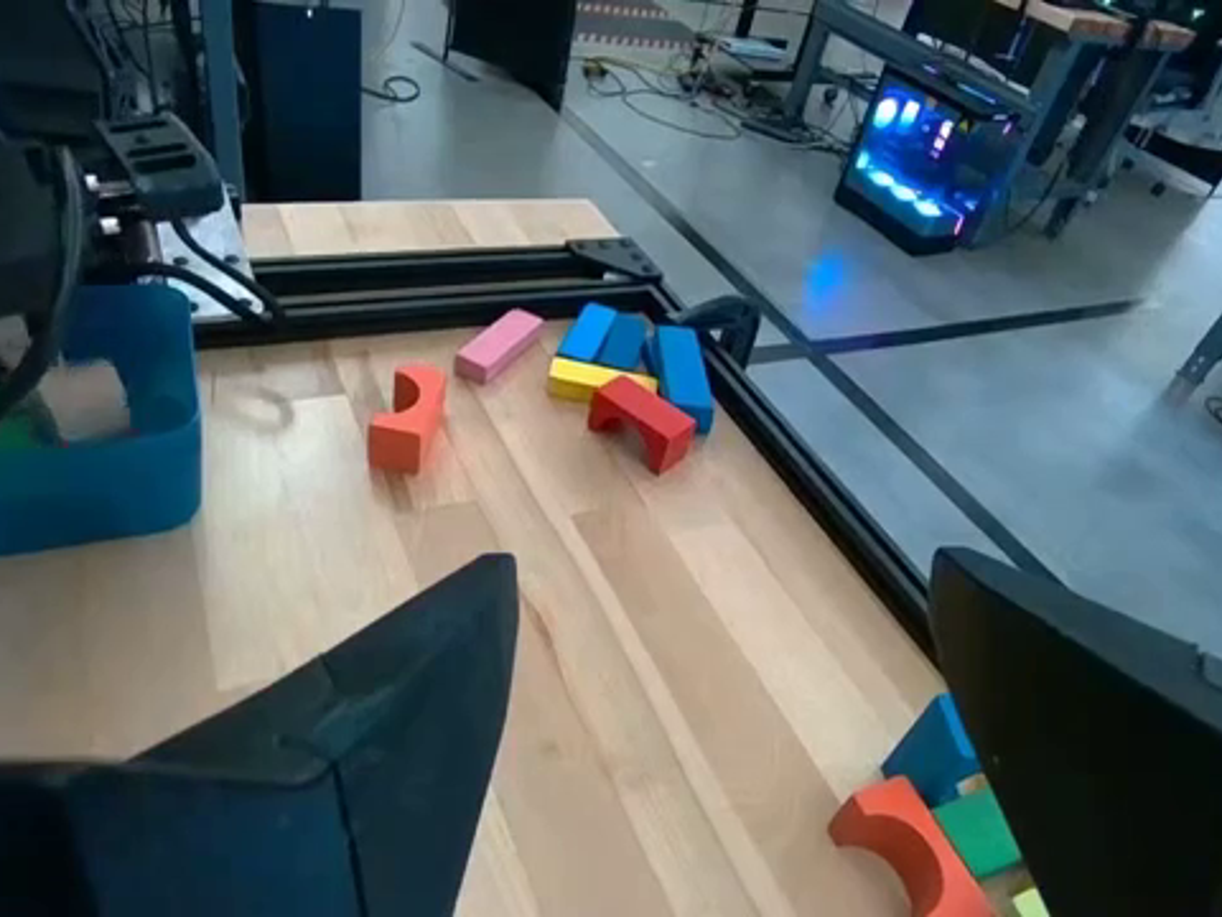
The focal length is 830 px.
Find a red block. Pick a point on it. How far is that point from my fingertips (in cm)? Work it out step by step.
Where the fingertips would meet: at (715, 592), depth ≈ 10.9 cm
Red block: at (630, 406), depth ≈ 51.0 cm
Forward = object depth − fingertip depth = 51.0 − 10.9 = 40.1 cm
Right of the fingertips ≈ -1.4 cm
Down from the fingertips ≈ -4.7 cm
Straight-line distance = √(forward² + right² + down²) = √(40.1² + (-1.4)² + (-4.7)²) = 40.4 cm
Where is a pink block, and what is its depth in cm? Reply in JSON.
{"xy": [505, 340], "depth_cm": 55.7}
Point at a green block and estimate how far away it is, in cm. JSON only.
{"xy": [971, 816], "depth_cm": 34.2}
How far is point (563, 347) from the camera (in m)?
0.564
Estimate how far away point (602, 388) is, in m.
0.516
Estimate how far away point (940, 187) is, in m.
2.966
